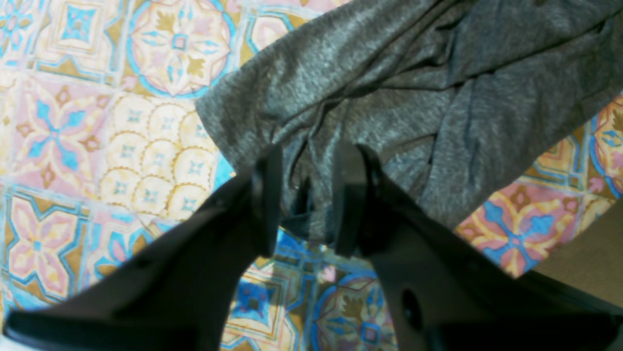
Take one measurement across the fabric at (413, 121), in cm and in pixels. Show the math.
Actual size ≈ 25.5 cm
Endpoints: (202, 121), (585, 121)
Size in pixels = 585 − 202 = 383 px
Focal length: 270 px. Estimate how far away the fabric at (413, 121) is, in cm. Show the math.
Depth = focal length × actual size / size in pixels = 270 × 25.5 / 383 = 18.0 cm
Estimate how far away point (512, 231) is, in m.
0.189
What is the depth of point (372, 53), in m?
0.175
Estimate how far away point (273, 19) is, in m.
0.199
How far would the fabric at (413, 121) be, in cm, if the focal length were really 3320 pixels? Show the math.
Depth = focal length × actual size / size in pixels = 3320 × 25.5 / 383 = 221.0 cm
